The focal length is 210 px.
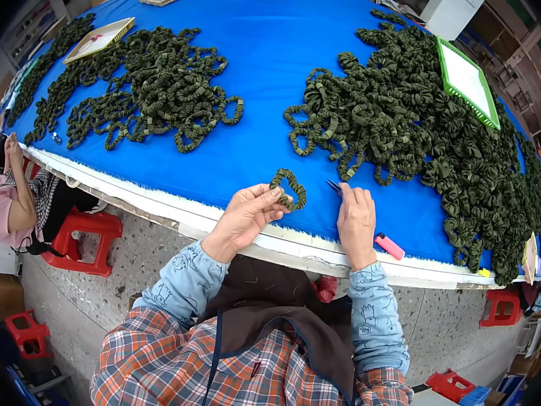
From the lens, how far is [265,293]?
48.9 cm

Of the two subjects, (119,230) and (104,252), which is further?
(119,230)

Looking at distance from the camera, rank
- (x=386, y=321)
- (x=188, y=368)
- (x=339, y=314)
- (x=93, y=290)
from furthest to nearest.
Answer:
(x=93, y=290) → (x=339, y=314) → (x=386, y=321) → (x=188, y=368)

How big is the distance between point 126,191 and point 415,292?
67.14 inches

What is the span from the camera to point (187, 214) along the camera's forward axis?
367mm

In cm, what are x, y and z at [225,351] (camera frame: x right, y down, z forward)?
(-5.4, 17.3, 19.3)

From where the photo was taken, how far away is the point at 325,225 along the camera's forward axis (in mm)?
379

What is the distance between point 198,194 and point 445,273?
0.620 meters

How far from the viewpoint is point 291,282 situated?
571 millimetres

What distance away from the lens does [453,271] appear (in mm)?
373

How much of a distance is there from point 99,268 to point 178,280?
1.138 meters

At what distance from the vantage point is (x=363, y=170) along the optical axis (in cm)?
41.9

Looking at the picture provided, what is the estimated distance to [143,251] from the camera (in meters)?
1.065

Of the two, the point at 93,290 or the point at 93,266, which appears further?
the point at 93,290

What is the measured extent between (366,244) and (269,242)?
16.9cm

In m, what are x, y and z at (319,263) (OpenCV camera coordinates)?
(0.088, 0.110, 0.360)

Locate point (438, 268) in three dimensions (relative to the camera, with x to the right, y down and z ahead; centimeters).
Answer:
(41.4, 16.6, 37.1)

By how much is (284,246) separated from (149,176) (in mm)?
308

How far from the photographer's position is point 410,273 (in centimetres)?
36.6

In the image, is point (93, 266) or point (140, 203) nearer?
point (140, 203)

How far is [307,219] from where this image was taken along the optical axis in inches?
15.05

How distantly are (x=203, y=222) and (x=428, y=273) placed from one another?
1.680ft

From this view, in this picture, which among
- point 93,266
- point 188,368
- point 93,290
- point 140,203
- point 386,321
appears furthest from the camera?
point 93,290
